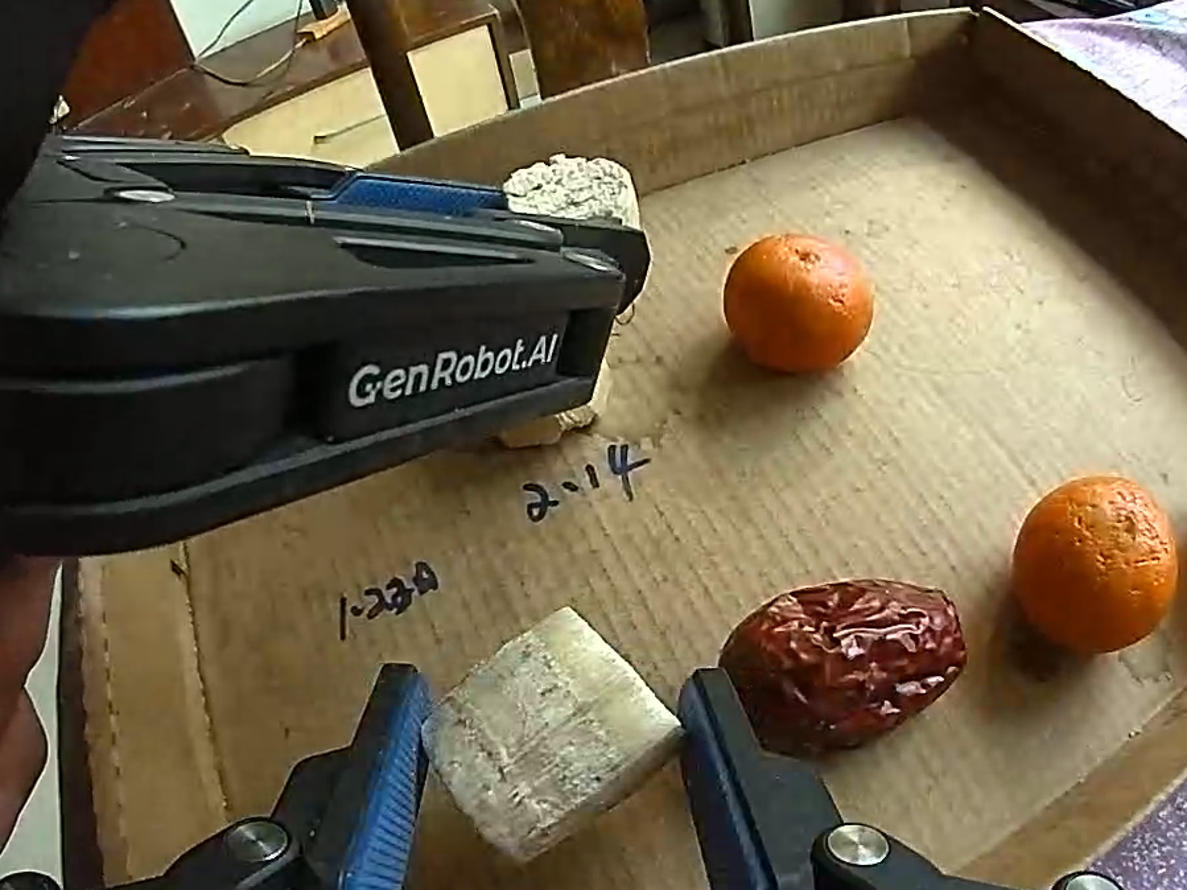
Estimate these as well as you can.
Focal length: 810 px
[request] If a plate must go to the right of both the pale blocky chunk and the wrinkled red date in the image, which one must it go beside, the wrinkled red date or the pale blocky chunk?
[reply] the wrinkled red date
[request] Suppose I mirror this picture across its vertical axis. Would the shallow cardboard tray at (1022,835) then appear on the right or left?
[reply] left
[request] Which of the wrinkled red date or the pale blocky chunk would come nearer the other if slid leftward in the camera's view?
[reply] the wrinkled red date
